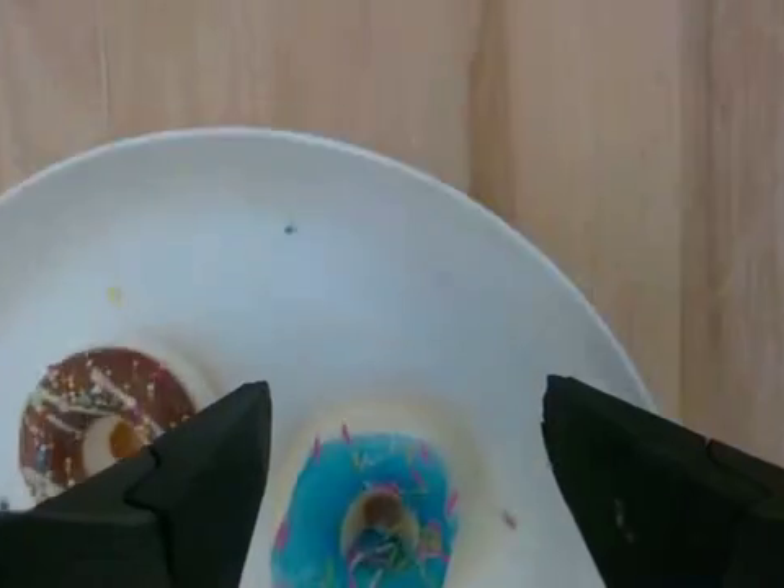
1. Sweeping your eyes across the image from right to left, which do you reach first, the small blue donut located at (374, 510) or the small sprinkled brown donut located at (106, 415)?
the small blue donut
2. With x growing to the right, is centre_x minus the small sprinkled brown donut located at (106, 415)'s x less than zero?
no
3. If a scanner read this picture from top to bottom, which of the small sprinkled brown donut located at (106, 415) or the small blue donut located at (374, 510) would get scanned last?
the small blue donut
